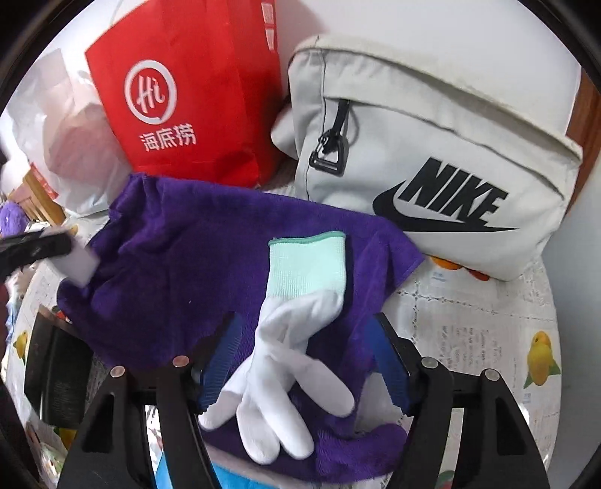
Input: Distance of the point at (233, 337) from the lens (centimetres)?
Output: approximately 9.9 centimeters
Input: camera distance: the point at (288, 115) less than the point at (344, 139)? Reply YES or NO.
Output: NO
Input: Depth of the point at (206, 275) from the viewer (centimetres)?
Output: approximately 20.7 centimeters
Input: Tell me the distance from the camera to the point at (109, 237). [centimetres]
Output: approximately 21.2 centimeters
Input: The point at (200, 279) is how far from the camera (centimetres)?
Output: approximately 20.5 centimeters
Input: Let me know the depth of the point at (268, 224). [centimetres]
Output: approximately 22.6 centimeters
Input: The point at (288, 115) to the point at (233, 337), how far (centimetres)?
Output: approximately 21.7 centimeters
